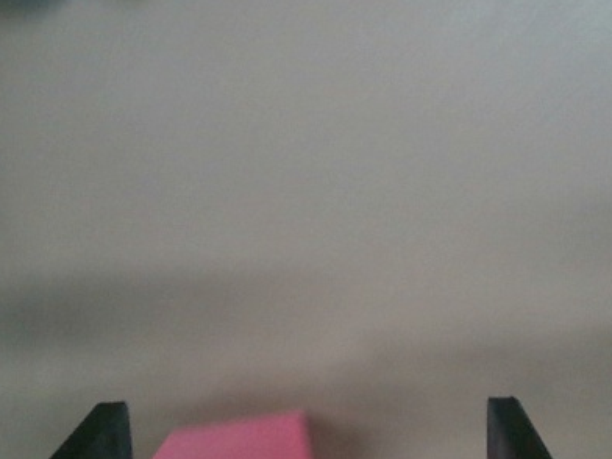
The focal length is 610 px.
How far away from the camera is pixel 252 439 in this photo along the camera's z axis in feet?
0.863

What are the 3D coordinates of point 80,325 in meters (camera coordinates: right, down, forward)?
(-0.099, 0.042, 0.278)

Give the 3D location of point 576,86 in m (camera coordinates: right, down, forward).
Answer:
(0.112, -0.059, 0.238)

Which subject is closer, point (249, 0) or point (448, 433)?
point (249, 0)

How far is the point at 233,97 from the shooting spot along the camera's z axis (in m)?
0.253

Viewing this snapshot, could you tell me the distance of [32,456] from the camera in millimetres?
292

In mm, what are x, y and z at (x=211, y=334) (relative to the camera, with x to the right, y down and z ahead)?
(-41, 46, 272)

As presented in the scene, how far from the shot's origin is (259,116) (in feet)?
0.833

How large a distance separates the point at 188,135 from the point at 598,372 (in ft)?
0.669

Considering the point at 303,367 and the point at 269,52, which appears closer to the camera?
the point at 269,52

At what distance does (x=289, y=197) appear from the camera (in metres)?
0.258

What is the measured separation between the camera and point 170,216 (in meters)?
0.265

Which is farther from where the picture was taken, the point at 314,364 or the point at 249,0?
the point at 314,364

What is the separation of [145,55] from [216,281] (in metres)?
0.101

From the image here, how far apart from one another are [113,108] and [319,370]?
5.65 inches

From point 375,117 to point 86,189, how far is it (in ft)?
0.420

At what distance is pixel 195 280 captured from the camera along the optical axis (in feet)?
0.881

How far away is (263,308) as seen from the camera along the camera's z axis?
267mm

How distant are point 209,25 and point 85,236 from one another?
106 mm

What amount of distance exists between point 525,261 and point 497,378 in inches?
2.09

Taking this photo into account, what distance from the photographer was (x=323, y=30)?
0.245 metres
